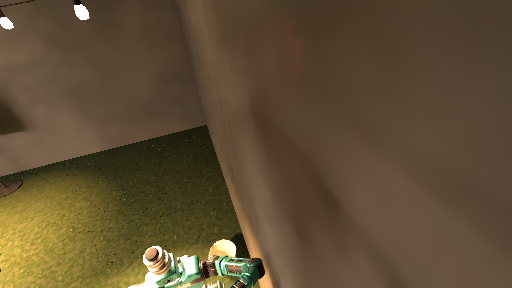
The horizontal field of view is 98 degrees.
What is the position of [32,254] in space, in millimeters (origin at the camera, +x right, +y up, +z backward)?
(-2778, -1374, -2799)

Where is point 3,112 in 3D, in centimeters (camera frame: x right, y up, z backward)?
(-402.1, 50.2, -358.5)

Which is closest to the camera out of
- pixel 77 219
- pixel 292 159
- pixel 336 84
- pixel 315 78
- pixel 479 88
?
pixel 479 88

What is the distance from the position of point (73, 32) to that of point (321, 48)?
443.4 cm

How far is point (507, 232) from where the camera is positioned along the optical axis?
12.0 centimetres

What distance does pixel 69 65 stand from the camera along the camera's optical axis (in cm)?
353.2

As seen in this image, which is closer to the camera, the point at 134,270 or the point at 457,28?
the point at 457,28

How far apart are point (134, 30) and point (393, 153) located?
433.5 cm

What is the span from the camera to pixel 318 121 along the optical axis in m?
0.279

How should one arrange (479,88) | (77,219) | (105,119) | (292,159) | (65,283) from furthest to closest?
1. (105,119)
2. (77,219)
3. (65,283)
4. (292,159)
5. (479,88)

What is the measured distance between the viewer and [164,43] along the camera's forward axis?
3.794m

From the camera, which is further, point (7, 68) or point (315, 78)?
point (7, 68)

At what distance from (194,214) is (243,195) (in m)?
1.925

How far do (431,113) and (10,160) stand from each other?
592.2 cm

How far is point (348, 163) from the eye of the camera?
0.242 m

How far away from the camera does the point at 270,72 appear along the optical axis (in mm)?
391

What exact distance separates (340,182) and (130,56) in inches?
171.74

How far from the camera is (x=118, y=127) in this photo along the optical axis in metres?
4.311

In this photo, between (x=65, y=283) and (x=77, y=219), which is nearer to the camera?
(x=65, y=283)

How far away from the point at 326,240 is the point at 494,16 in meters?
0.329

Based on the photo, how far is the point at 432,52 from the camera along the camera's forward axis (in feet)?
0.433

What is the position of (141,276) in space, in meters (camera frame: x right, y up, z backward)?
(-1.257, -1.454, -2.471)

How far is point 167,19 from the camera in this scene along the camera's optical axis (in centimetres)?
362.3
